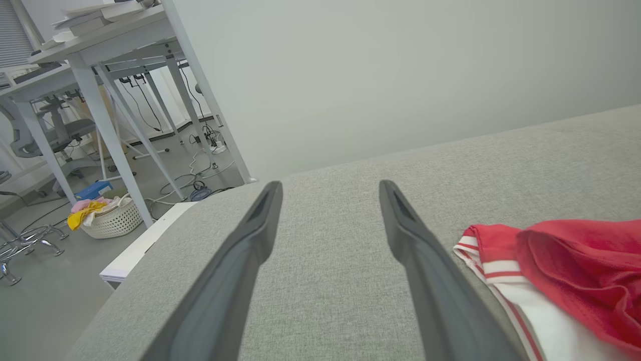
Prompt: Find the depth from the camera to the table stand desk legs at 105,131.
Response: 34.7 inches

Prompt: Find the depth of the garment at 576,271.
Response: 6.0 inches

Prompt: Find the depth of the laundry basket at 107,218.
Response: 43.5 inches

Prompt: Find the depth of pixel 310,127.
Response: 26.4 inches

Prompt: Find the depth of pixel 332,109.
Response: 25.3 inches

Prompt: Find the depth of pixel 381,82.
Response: 23.5 inches

